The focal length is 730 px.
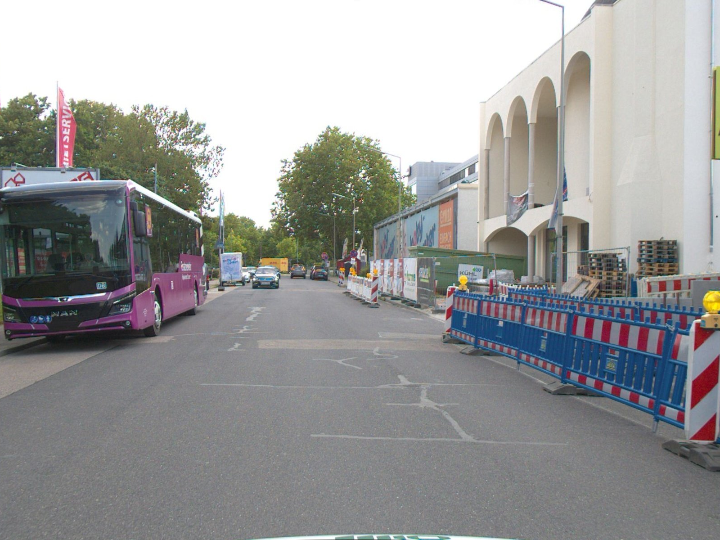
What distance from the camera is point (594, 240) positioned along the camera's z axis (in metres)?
29.7

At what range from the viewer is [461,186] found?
52.6 m

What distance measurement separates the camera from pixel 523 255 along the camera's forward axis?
138 feet

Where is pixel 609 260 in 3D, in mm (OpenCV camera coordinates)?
(8571, -317, 25016)

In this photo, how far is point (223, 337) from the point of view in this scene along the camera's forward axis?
49.8 feet

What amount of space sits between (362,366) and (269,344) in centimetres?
340

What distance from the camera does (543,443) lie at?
254 inches

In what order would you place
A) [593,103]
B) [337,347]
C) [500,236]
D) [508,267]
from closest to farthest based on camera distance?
[337,347], [593,103], [508,267], [500,236]

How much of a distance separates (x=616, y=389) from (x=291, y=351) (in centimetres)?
590

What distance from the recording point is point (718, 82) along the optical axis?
14.1 metres

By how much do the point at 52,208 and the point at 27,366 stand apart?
3.64 m

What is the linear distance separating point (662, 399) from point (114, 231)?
1179 centimetres

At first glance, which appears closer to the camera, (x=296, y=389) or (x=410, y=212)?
(x=296, y=389)

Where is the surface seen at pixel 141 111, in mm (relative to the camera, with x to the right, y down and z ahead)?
(-23757, -16425, 78693)

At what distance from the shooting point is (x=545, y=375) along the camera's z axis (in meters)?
10.7

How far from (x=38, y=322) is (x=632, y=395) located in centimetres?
1070

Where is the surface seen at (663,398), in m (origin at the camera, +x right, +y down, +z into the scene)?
(3.01, 1.22, 7.23)

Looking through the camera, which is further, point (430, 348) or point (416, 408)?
point (430, 348)

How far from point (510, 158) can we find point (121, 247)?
117 feet

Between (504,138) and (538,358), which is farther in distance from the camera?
(504,138)

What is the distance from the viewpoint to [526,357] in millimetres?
11691

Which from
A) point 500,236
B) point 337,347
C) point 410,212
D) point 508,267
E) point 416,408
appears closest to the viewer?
point 416,408

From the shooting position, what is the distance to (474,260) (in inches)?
1641
